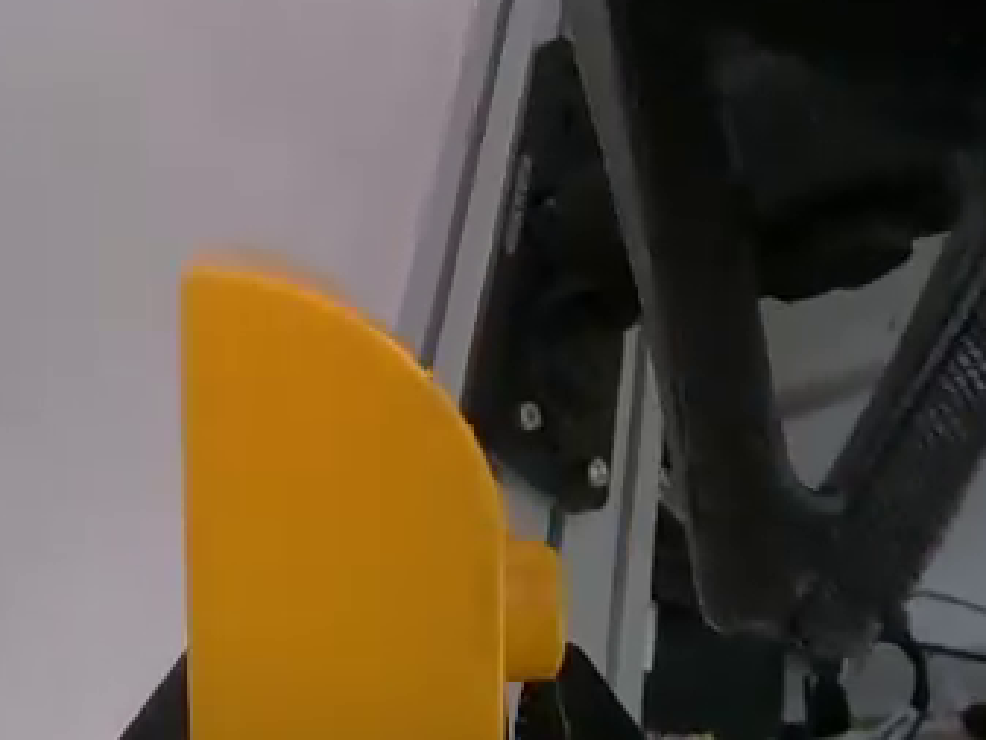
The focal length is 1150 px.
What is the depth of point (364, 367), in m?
0.07
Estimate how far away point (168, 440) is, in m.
0.34
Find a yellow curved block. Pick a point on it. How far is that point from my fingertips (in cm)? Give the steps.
Where the fingertips would meet: pixel (364, 709), depth ≈ 9.5 cm
Yellow curved block: pixel (370, 603), depth ≈ 6.7 cm
Forward = object depth − fingertip depth = 6.7 − 9.5 = -2.8 cm
Right of the fingertips ≈ 0.0 cm
Down from the fingertips ≈ -1.6 cm
Straight-line distance = √(forward² + right² + down²) = √((-2.8)² + 0.0² + (-1.6)²) = 3.2 cm
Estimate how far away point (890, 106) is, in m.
0.12
